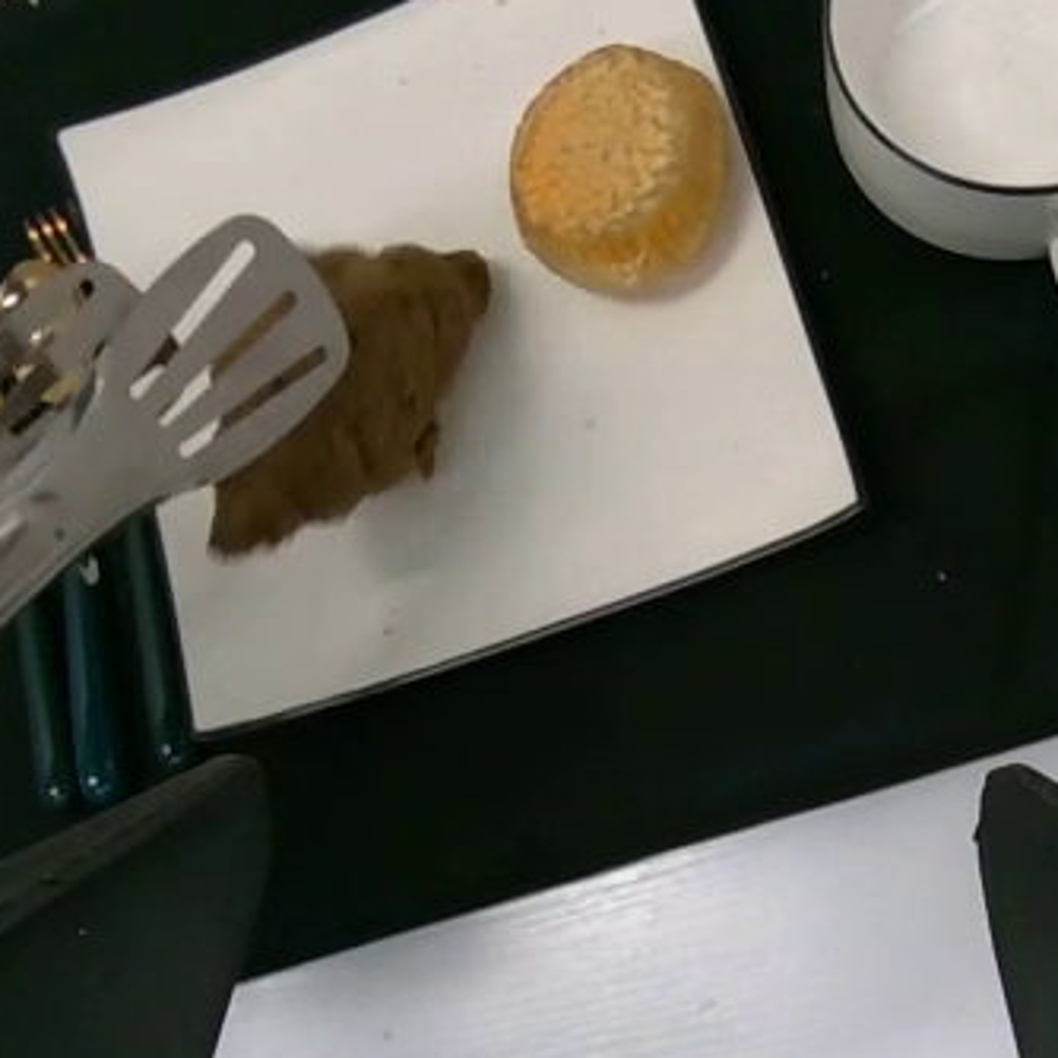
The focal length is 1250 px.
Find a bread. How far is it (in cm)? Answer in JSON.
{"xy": [619, 153], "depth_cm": 33.9}
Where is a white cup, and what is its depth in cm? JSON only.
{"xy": [1034, 39], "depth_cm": 35.7}
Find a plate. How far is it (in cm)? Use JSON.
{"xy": [631, 445], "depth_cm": 36.4}
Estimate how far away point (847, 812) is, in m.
0.353
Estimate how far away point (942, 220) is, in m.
0.336
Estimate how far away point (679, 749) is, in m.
0.356
